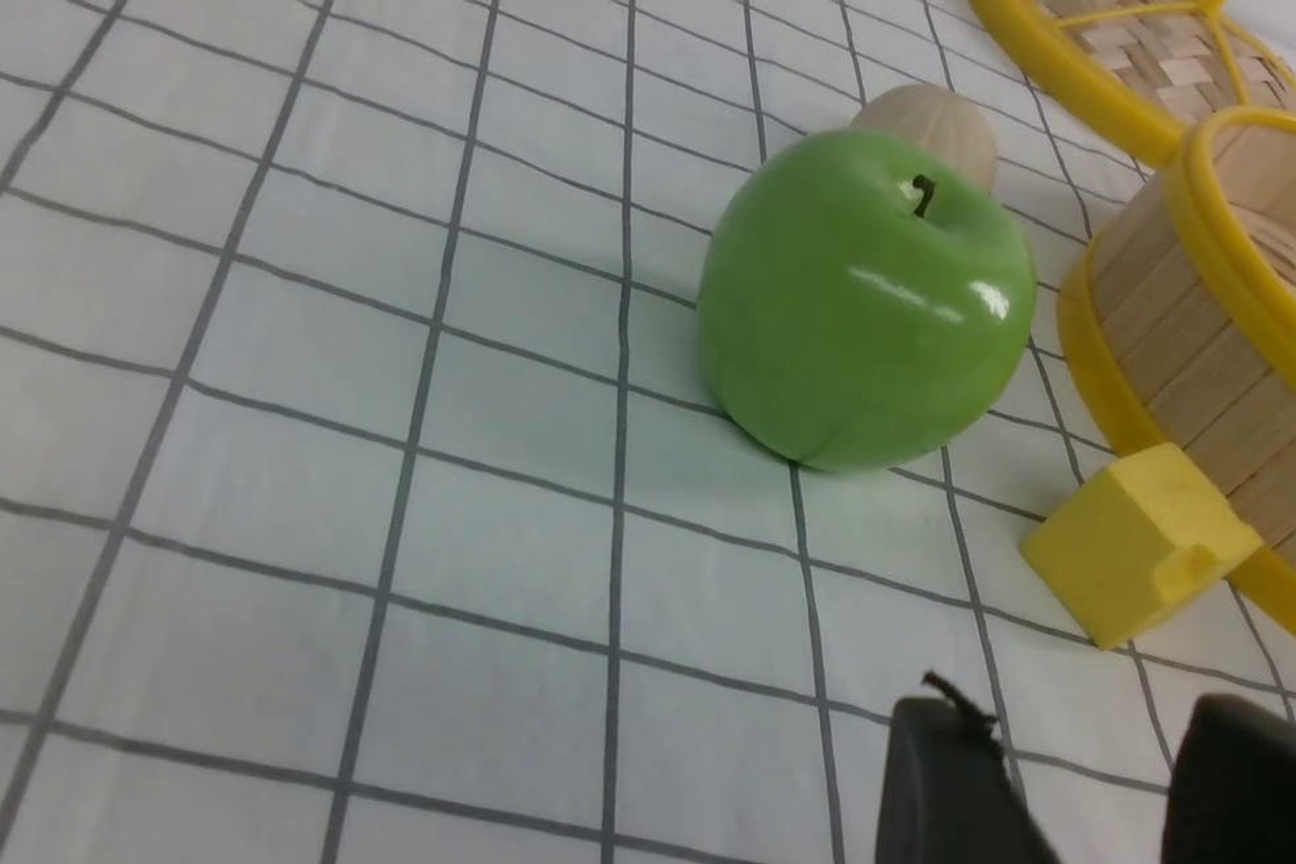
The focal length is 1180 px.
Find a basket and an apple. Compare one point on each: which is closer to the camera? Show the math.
Basket: pixel (1255, 293), depth ≈ 33.2 cm
Apple: pixel (869, 274), depth ≈ 25.9 cm
Compare the depths: 25.9 < 33.2
Closer: apple
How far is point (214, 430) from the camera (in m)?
0.237
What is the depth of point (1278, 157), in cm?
44.7
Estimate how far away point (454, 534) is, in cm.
24.4
